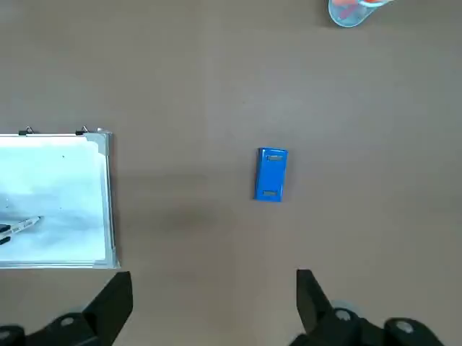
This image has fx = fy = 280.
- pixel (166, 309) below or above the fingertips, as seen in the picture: below
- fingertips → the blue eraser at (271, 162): 41.9 centimetres
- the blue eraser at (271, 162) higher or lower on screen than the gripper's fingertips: higher
